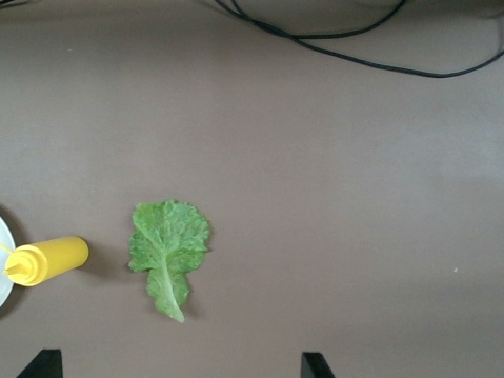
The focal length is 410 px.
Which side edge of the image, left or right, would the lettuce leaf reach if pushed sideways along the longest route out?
right
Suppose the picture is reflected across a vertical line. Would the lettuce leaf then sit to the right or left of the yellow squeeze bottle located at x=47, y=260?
left
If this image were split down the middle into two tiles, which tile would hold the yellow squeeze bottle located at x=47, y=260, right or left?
left
